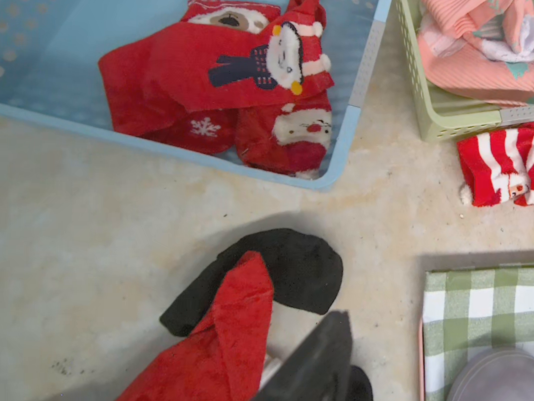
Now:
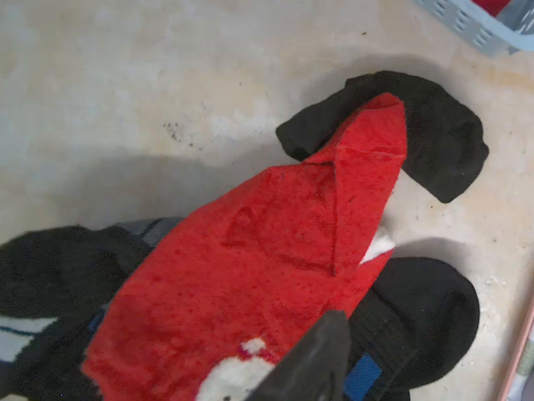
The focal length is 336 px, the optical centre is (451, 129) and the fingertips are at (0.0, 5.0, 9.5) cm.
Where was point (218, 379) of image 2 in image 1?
out of view
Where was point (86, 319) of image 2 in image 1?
out of view
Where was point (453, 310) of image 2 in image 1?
[356, 399]
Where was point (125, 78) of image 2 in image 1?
[7, 341]
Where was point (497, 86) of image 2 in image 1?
[340, 209]
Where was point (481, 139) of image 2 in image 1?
[332, 252]
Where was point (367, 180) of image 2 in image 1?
[244, 323]
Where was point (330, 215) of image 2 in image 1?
[220, 366]
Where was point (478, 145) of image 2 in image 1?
[327, 257]
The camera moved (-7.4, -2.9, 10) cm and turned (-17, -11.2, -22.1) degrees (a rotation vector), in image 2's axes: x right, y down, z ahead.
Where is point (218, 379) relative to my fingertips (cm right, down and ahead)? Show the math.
In image 1: out of view, so can't triangulate
Depth ≈ 16.7 cm
Right of the camera ≈ -11.7 cm
Down from the camera ≈ 11.6 cm
Offset = (right, down, depth) − fingertips = (-11.7, 11.6, 16.7) − (0.0, 5.0, 9.5) = (-11.7, 6.6, 7.2) cm
Would the fingertips close on that exact spot? no
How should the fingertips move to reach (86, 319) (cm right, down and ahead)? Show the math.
In image 1: out of view, so can't triangulate
Depth ≈ 16.8 cm
Right of the camera ≈ -18.4 cm
Down from the camera ≈ 8.8 cm
Offset = (right, down, depth) − fingertips = (-18.4, 8.8, 16.8) − (0.0, 5.0, 9.5) = (-18.4, 3.8, 7.3) cm
Would the fingertips close on that exact spot? no
